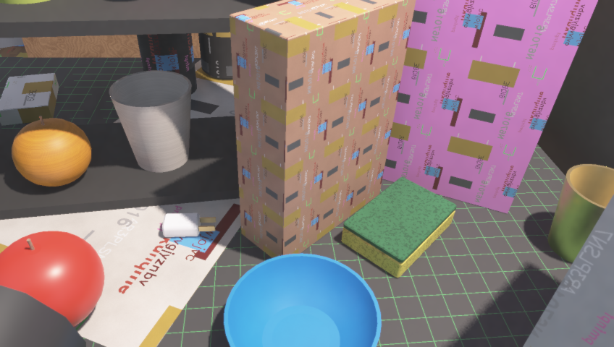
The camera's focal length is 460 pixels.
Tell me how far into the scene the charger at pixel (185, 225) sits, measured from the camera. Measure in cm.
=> 45.9
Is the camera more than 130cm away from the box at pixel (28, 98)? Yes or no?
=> no
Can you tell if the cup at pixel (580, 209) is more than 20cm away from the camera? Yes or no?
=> yes
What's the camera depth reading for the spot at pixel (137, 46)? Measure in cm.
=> 107.2
